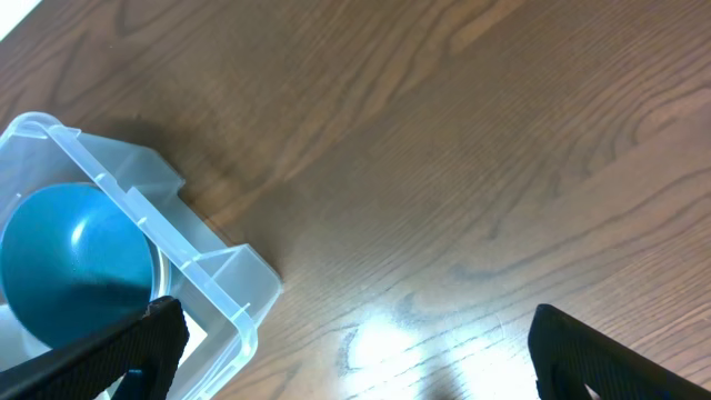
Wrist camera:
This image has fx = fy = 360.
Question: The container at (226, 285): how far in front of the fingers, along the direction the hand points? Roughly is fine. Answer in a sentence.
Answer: Along the gripper's pointing direction, the container at (226, 285) lies ahead of the fingertips by 19 centimetres.

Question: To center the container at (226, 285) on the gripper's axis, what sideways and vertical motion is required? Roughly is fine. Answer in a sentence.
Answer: It's 11 centimetres left and 13 centimetres down in the gripper's frame.

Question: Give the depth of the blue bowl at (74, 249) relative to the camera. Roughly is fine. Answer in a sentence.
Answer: The distance from the camera to the blue bowl at (74, 249) is 41 centimetres.

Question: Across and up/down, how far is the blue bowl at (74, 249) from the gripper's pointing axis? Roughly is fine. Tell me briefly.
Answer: The gripper should go 32 centimetres left and 15 centimetres down.

